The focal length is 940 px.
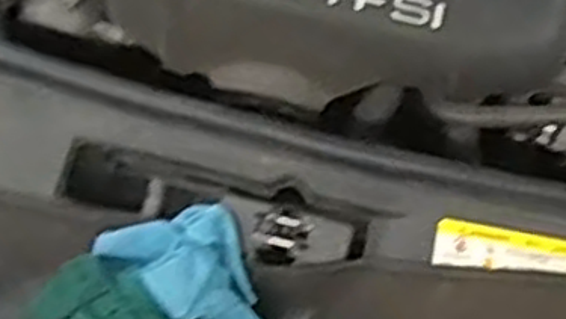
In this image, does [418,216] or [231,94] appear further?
[231,94]

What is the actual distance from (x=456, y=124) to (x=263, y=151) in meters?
0.15

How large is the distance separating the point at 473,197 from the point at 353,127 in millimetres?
121

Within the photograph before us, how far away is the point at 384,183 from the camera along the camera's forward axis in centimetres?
62.1

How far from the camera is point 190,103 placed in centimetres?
63.7

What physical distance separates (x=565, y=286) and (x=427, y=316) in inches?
3.63

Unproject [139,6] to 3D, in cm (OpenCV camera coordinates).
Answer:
(-10.2, -11.0, 69.5)

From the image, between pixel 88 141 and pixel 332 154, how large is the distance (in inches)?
6.43

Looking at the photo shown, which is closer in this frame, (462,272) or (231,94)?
(462,272)

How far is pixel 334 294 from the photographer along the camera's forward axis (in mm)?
622

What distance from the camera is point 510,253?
605 millimetres

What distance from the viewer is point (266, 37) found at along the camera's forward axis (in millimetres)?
652

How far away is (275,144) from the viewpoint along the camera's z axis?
62.3 cm

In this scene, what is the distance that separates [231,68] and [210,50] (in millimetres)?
20

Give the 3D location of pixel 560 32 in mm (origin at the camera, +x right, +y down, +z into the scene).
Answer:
(186, -85, 613)

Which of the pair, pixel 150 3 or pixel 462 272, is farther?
pixel 150 3

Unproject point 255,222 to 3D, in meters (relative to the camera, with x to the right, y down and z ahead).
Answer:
(-0.017, 0.042, 0.639)

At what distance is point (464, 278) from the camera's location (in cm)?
60.6

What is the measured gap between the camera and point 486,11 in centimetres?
61.4

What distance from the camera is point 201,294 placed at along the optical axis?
1.982 feet

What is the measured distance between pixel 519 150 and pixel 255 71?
0.22 metres
